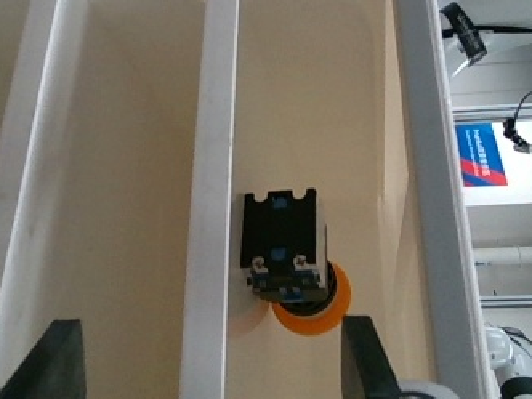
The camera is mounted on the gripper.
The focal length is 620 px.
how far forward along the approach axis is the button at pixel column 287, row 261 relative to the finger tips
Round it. 7 centimeters
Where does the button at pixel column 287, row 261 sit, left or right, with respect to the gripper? Right
